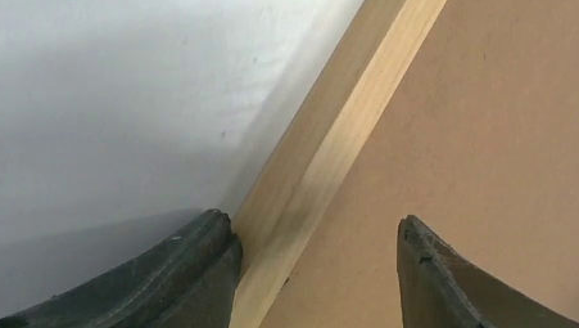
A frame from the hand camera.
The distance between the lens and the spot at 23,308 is 4.9 in.
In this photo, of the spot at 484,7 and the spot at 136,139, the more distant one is the spot at 484,7.
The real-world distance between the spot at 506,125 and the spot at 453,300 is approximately 6.5 in.
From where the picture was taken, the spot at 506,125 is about 9.1 in away.
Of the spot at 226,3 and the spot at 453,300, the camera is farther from the spot at 226,3.
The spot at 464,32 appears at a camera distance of 7.6 in.
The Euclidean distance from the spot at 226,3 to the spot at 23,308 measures 3.2 in.
